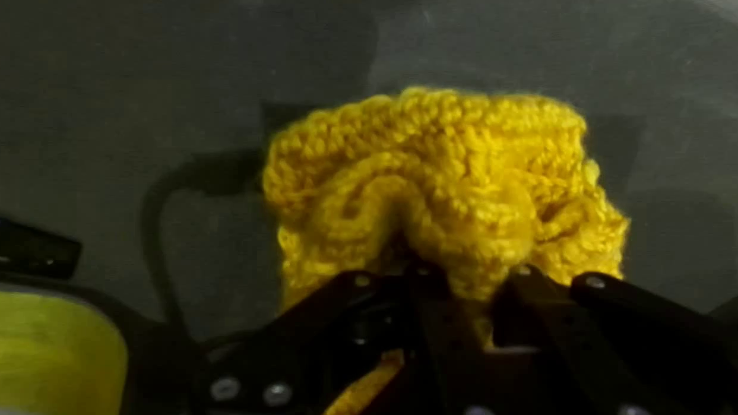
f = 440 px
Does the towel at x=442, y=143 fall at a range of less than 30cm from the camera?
yes
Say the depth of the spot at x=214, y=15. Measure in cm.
about 12.7cm
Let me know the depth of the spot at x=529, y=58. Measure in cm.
about 15.1cm
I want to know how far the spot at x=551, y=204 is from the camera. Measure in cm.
about 14.3cm
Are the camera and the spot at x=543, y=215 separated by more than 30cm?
no
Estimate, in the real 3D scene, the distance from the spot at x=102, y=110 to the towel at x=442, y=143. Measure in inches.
about 4.1in
